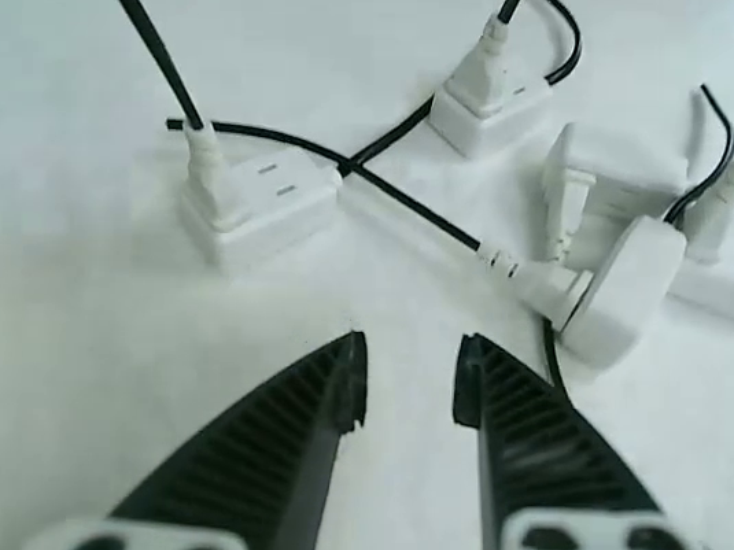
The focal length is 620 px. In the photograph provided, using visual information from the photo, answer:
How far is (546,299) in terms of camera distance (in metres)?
0.231

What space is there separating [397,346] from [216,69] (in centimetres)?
15.8

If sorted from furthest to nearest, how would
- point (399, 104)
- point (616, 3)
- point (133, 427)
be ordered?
point (616, 3), point (399, 104), point (133, 427)

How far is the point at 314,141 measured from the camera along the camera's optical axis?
269mm

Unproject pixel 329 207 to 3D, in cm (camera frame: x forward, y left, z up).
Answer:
(24.6, 1.5, 2.7)

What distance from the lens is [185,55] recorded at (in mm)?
291

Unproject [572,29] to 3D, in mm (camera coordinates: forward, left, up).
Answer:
(342, -116, 138)

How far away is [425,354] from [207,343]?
0.077 meters

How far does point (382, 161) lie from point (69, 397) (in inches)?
5.89

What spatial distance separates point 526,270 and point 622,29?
20.0 cm

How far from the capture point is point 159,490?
3.52 inches

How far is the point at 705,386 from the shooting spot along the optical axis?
233 mm

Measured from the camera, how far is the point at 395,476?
0.667 feet

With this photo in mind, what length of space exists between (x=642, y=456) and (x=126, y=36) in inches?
11.21

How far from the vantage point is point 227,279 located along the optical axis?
23.4 cm

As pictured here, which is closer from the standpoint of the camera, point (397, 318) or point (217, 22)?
point (397, 318)

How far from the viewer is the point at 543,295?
23.1 centimetres

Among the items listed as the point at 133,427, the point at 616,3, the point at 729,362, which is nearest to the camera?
the point at 133,427

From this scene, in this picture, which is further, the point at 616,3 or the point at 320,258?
the point at 616,3

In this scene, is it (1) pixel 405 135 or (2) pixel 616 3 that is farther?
(2) pixel 616 3

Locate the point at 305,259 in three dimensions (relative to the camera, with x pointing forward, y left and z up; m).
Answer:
(0.242, 0.024, 0.006)

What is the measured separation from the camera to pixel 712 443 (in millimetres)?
222

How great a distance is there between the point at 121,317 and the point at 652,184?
0.214m
